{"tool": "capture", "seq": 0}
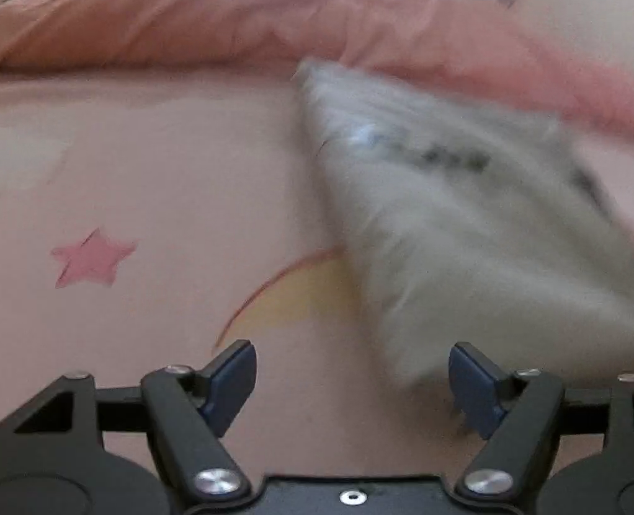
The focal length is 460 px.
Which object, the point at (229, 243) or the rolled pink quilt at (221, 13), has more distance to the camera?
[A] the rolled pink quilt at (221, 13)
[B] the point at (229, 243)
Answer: [A] the rolled pink quilt at (221, 13)
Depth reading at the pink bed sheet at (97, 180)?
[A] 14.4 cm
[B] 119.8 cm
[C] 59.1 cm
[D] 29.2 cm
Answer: [D] 29.2 cm
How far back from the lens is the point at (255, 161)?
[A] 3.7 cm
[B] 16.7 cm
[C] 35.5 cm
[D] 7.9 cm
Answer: [C] 35.5 cm
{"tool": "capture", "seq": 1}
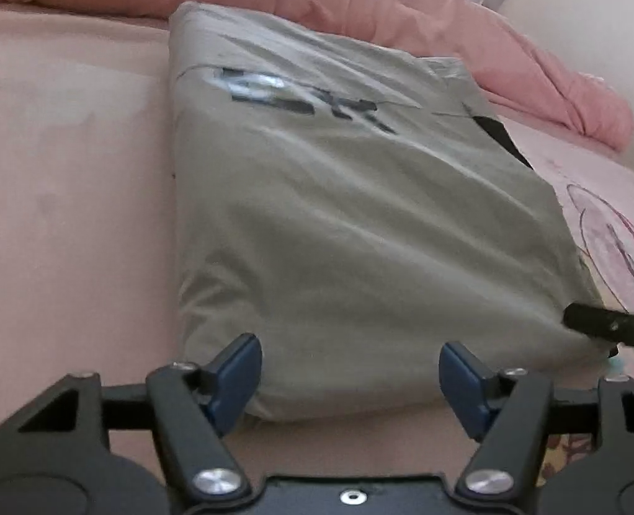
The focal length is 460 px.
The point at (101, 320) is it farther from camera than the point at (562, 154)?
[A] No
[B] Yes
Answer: [A] No
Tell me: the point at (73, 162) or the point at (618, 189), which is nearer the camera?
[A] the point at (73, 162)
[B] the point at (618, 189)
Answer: [A] the point at (73, 162)
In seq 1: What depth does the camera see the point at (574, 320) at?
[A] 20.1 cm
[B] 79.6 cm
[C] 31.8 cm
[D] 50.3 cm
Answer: [A] 20.1 cm
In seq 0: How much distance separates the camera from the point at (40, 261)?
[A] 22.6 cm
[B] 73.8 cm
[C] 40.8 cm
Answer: [A] 22.6 cm
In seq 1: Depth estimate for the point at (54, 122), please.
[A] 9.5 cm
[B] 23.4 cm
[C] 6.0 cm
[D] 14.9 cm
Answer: [B] 23.4 cm
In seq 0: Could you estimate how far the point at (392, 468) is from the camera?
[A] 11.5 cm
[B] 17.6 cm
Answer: [B] 17.6 cm
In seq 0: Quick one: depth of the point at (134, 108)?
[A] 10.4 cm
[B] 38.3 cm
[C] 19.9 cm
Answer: [B] 38.3 cm
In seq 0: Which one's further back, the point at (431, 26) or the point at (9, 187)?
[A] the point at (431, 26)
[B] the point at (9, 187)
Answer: [A] the point at (431, 26)
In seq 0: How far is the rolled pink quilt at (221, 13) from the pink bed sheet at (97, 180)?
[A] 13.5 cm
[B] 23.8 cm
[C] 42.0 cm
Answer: [C] 42.0 cm
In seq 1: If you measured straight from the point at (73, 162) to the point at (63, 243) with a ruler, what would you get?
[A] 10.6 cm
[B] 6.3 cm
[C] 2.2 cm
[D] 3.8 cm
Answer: [B] 6.3 cm
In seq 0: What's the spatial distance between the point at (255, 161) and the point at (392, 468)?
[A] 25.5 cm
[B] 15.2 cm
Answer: [A] 25.5 cm
